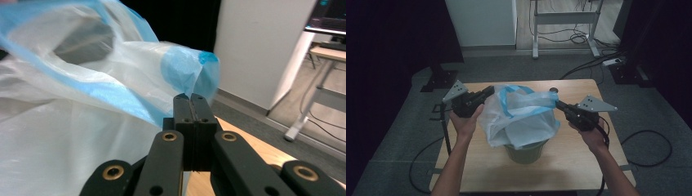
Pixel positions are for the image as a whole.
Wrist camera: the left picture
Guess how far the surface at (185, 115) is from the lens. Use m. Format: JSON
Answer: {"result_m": 0.08}
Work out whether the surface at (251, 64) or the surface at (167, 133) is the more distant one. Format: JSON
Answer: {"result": "surface at (251, 64)"}
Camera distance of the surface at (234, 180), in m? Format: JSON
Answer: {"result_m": 0.05}
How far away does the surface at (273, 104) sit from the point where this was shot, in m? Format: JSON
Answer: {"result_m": 1.75}
